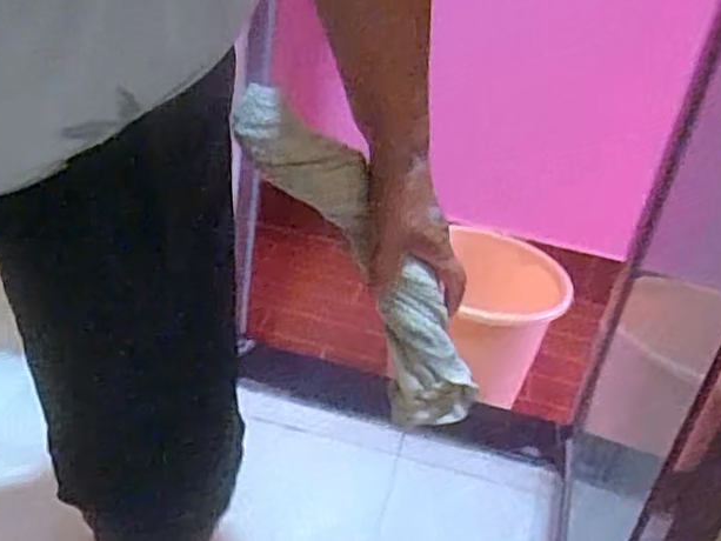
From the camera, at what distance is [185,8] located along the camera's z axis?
26.4cm

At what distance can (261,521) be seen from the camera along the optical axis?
103.5 centimetres

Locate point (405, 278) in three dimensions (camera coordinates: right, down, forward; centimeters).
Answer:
(3.4, 0.6, 59.1)

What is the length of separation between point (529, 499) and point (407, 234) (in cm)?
73.9

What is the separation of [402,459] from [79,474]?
70.7 cm

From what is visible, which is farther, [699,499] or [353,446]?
[353,446]

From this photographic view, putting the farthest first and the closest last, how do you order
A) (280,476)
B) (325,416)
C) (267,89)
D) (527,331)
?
(527,331) > (325,416) > (280,476) > (267,89)

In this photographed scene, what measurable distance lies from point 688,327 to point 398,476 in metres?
0.480

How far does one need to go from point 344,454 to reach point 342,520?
0.118m

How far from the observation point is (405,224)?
0.564 metres

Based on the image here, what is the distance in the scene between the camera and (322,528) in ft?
3.521

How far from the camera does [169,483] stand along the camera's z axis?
0.595 m

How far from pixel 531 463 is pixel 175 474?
0.748m

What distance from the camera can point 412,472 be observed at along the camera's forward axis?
1196 millimetres

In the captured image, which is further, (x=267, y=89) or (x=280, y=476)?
(x=280, y=476)

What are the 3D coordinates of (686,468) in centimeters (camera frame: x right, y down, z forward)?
(23.4, 14.3, 56.7)

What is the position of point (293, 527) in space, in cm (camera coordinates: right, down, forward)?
(-9.1, 34.9, 105.1)

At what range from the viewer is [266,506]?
1.057m

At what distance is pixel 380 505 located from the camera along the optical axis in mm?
1139

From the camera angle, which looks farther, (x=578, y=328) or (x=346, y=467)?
(x=578, y=328)

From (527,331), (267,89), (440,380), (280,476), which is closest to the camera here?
(267,89)

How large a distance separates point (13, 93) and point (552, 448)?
3.625ft

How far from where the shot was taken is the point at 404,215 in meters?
0.565
